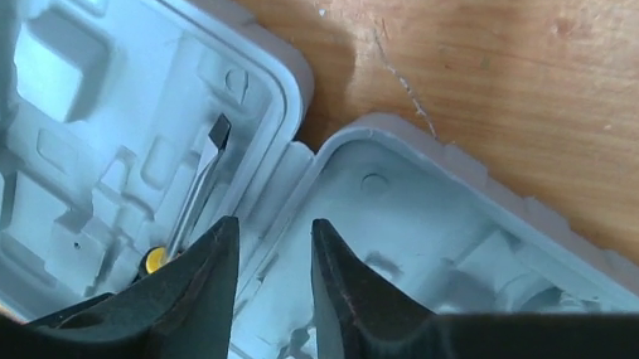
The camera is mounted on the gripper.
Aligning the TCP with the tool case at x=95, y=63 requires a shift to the left.
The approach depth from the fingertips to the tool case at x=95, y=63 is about 2.1 in.
